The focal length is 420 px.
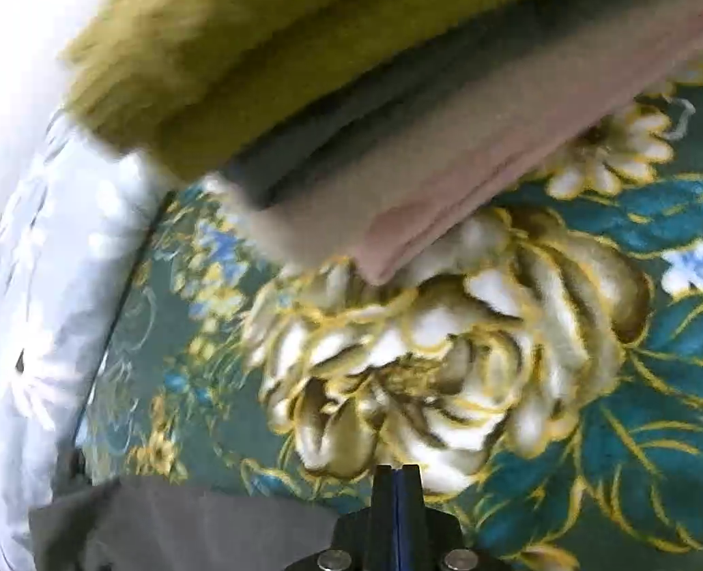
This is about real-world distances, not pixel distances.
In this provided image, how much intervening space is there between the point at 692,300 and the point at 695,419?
0.057 metres

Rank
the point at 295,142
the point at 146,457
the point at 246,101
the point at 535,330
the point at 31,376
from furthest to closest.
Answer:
the point at 31,376 → the point at 146,457 → the point at 535,330 → the point at 295,142 → the point at 246,101

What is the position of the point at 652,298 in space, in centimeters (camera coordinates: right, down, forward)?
(14.2, 0.0, 16.5)

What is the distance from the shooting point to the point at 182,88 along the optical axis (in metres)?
0.101

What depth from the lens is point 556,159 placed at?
20.7cm

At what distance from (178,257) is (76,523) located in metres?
0.299

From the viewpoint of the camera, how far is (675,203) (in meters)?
0.167

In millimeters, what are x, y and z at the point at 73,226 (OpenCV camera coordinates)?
(-311, -80, 397)

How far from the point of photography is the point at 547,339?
7.40 inches

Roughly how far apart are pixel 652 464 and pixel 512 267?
12.1cm

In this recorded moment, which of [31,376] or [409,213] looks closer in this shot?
[409,213]

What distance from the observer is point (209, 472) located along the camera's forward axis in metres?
0.292

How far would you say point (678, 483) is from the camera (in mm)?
134

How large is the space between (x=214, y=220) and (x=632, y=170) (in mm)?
308

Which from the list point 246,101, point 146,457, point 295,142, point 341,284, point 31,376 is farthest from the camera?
point 31,376

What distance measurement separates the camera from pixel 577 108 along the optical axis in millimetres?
179

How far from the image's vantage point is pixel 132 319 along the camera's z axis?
1.290 ft

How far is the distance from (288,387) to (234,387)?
0.053 metres

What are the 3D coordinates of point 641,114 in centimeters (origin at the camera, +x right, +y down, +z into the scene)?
(15.9, -10.8, 18.5)

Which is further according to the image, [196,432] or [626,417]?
[196,432]

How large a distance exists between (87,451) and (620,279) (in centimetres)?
56.0

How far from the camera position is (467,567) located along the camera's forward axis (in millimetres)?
65

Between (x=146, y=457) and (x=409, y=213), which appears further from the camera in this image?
(x=146, y=457)
